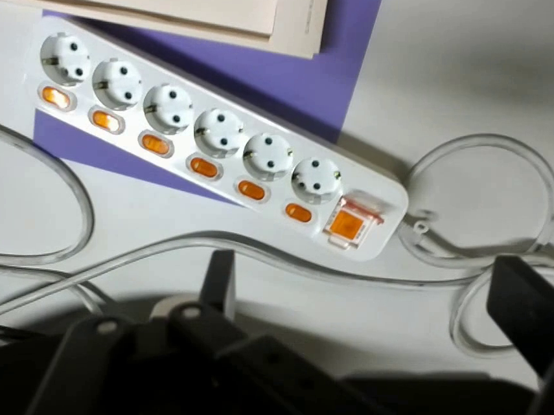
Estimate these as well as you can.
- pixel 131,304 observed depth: 46.8 cm.
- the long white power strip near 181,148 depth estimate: 37.8 cm.
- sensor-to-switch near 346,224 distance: 38.2 cm.
